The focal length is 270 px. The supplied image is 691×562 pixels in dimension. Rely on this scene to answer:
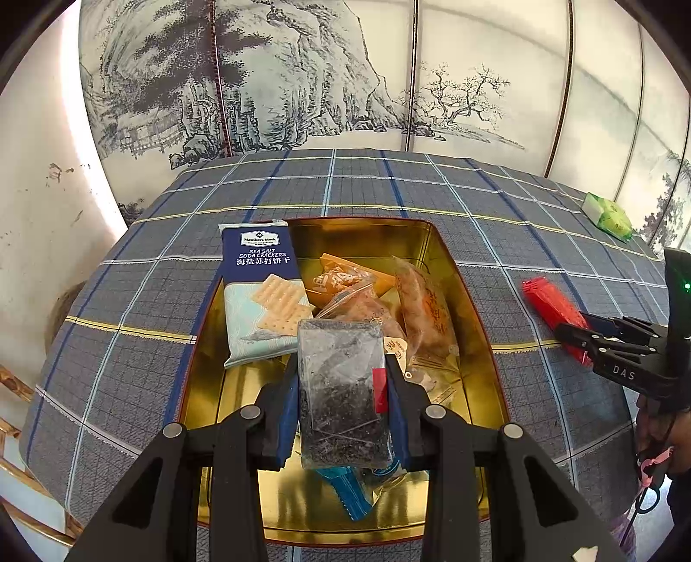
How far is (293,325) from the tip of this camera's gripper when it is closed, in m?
0.043

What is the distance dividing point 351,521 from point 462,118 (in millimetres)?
828

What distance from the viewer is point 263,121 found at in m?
0.564

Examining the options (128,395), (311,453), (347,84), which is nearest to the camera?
(311,453)

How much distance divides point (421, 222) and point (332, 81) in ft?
1.779

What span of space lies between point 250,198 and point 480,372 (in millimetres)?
374

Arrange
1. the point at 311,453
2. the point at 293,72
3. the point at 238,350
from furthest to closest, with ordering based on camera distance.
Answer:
the point at 293,72
the point at 238,350
the point at 311,453

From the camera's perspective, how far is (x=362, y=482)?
120 millimetres

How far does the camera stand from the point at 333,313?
177 mm

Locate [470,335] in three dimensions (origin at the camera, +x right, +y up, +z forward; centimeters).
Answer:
(8.6, -2.8, 16.5)

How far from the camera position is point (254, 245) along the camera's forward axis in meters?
0.188

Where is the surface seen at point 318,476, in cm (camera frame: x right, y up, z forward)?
(-1.6, -11.3, 13.7)

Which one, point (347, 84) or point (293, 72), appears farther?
point (347, 84)

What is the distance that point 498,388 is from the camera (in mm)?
125

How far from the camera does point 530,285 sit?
0.729 feet

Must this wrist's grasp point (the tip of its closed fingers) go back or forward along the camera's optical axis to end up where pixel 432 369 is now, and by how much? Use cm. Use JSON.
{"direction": "forward", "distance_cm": 3.8}

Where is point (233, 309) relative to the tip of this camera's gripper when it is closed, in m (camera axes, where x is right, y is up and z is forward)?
(-0.066, 0.025, 0.020)

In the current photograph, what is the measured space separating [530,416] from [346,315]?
16.4cm

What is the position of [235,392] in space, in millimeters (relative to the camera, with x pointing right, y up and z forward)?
(-78, -71, 171)

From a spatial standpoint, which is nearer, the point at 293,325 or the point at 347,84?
the point at 293,325

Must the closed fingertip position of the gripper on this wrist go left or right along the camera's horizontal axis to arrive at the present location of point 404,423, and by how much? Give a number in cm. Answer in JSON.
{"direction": "right", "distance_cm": 1.9}

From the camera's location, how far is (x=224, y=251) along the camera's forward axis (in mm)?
178

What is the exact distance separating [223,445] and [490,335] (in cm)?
21.5

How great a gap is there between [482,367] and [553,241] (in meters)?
0.319

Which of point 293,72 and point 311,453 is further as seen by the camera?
point 293,72

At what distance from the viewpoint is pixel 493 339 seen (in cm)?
20.1

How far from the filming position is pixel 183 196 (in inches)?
15.84
